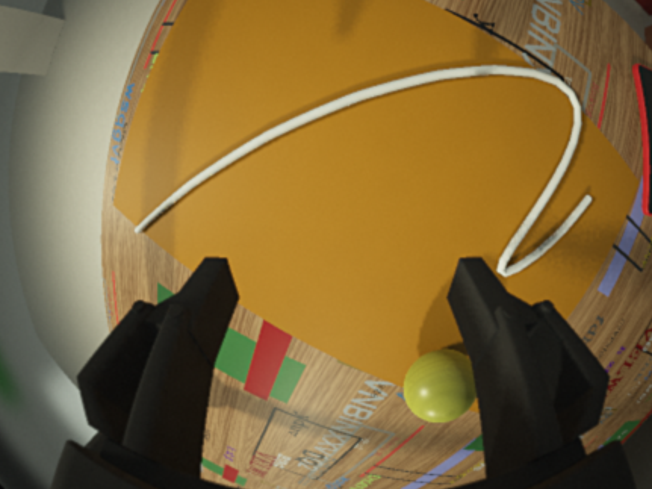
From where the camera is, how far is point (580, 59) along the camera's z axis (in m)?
0.098

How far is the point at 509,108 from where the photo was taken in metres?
0.128

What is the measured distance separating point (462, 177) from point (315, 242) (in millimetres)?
106

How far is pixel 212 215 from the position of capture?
0.193 meters

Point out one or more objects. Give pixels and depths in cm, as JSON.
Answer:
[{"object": "ball", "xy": [440, 386], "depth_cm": 14.2}]

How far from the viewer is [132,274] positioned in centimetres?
23.7

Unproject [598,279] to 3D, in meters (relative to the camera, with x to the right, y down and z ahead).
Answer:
(0.232, 0.036, 0.142)

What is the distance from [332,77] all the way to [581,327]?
298 mm

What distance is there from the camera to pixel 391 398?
0.212 meters

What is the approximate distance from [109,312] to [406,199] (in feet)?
1.263

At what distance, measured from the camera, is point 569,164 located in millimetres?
127

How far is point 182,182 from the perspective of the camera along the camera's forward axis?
19.1 cm

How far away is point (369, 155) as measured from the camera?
0.158m

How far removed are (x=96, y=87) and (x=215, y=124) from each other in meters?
1.781

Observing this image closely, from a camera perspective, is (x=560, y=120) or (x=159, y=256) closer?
(x=560, y=120)

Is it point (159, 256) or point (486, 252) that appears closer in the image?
point (486, 252)

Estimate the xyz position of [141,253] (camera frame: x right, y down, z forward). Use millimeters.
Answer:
(-185, 12, 224)
